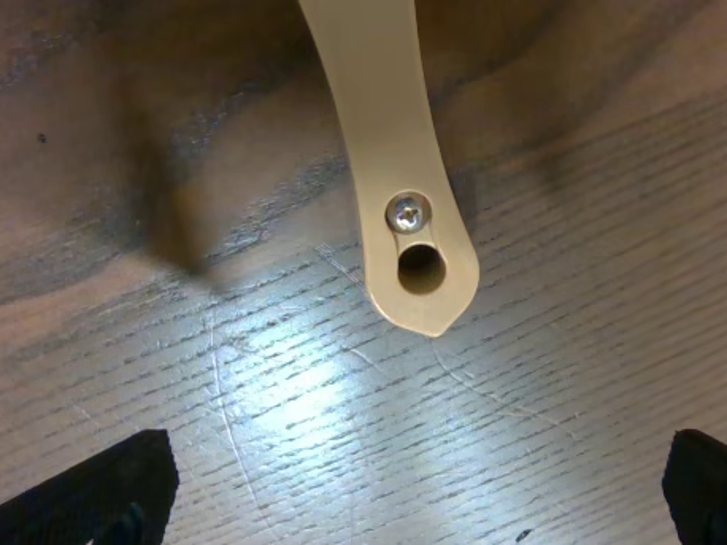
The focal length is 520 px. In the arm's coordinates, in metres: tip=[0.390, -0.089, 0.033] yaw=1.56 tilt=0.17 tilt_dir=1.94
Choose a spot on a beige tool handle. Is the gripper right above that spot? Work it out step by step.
Beige tool handle: at (423, 272)
Spot straight below the gripper: (389, 357)
Error right in the picture ≈ 0.007 m
Error up in the picture ≈ 0.028 m
Picture right, in the arm's axes = (cos(yaw), sin(yaw)) = (cos(1.56), sin(1.56)) = (0.011, 1.000)
Picture up, in the arm's axes = (-sin(yaw), cos(yaw)) = (-1.000, 0.011)
Move = error right × picture right + error up × picture up = 0.007 × (0.011, 1.000) + 0.028 × (-1.000, 0.011) = (-0.028, 0.007) m
Goal = tip + move = (0.390, -0.089) + (-0.028, 0.007) = (0.362, -0.082) m
Length of the move = √((-0.028)² + 0.007²) = 0.029 m
Lined up (within 0.02 m)? 0.029 ≥ 0.02, so no
